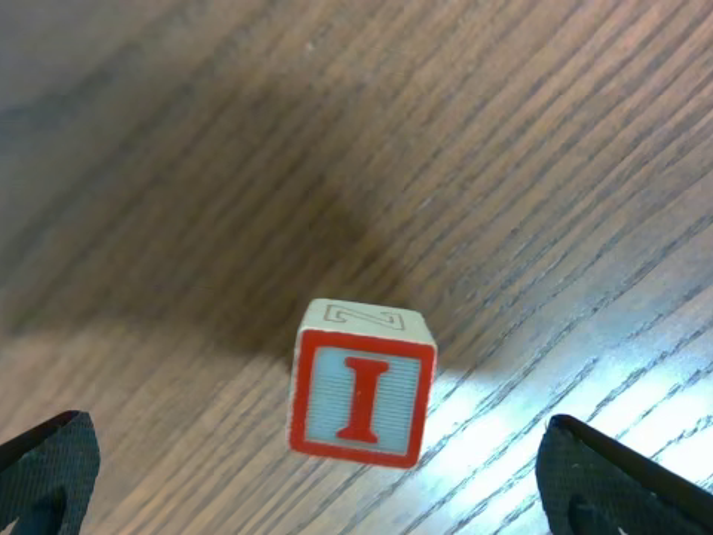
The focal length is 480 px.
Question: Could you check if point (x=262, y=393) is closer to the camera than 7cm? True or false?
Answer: false

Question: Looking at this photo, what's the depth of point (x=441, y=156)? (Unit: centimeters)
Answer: Point (x=441, y=156) sits about 12.8cm away.

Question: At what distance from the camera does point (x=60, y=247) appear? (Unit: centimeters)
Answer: Approximately 13.1cm.

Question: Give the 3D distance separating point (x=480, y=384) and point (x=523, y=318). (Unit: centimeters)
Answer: Looks like 2.1cm.

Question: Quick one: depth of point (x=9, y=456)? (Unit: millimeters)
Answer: The depth is 68mm.

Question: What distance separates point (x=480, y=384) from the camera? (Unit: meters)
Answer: 0.136m.

